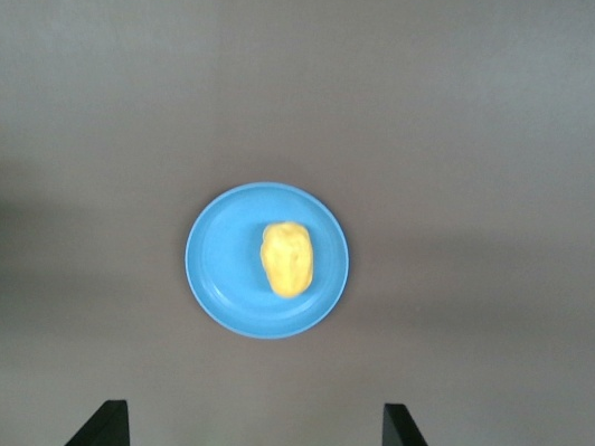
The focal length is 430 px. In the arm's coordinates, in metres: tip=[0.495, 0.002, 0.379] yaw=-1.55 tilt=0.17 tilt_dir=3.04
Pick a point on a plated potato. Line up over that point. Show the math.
Plated potato: at (287, 259)
Spot straight below the gripper: (282, 215)
Error right in the image ≈ 0.007 m
Error up in the image ≈ -0.040 m
Image right, in the arm's axes = (cos(yaw), sin(yaw)) = (cos(-1.55), sin(-1.55)) = (0.021, -1.000)
Image up, in the arm's axes = (-sin(yaw), cos(yaw)) = (1.000, 0.021)
Move = error right * image right + error up * image up = 0.007 * (0.021, -1.000) + (-0.040) * (1.000, 0.021) = (-0.040, -0.008) m
Goal = tip + move = (0.495, 0.002) + (-0.040, -0.008) = (0.455, -0.006) m
Length of the move = sqrt((-0.040)^2 + (-0.008)^2) = 0.041 m
Lined up before moving (within 0.02 m)? 0.041 >= 0.02, so no
